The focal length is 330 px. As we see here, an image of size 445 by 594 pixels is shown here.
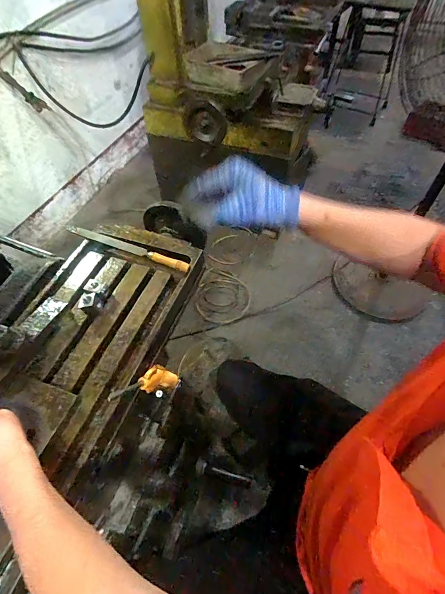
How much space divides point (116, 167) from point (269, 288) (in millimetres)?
1423

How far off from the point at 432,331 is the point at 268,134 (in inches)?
44.49

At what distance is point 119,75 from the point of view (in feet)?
6.334

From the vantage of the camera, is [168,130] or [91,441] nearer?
[91,441]

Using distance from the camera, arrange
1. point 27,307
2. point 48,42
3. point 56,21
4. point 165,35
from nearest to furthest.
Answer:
point 27,307
point 165,35
point 48,42
point 56,21

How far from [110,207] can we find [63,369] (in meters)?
1.978

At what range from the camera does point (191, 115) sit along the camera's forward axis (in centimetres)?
115.2

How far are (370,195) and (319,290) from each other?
1.070 m

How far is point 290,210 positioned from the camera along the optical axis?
38.1 centimetres

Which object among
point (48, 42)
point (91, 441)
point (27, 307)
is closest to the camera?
point (91, 441)

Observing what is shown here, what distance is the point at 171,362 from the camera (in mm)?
1413

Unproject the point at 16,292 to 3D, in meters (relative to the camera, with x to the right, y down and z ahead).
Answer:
(-0.356, -0.008, 0.565)

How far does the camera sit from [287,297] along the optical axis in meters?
1.607

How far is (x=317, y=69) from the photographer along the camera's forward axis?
4.979 feet

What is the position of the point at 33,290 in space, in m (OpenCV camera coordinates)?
(-0.338, -0.012, 0.585)

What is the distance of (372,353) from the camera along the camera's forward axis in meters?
1.450

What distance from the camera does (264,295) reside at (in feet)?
5.296

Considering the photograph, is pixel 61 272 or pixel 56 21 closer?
pixel 61 272

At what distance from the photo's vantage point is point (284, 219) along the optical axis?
0.376 meters

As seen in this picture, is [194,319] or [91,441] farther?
[194,319]

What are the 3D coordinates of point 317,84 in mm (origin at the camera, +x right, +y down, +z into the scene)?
(485, -1081, 1670)

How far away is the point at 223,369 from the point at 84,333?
0.311 meters

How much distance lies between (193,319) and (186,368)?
320 millimetres
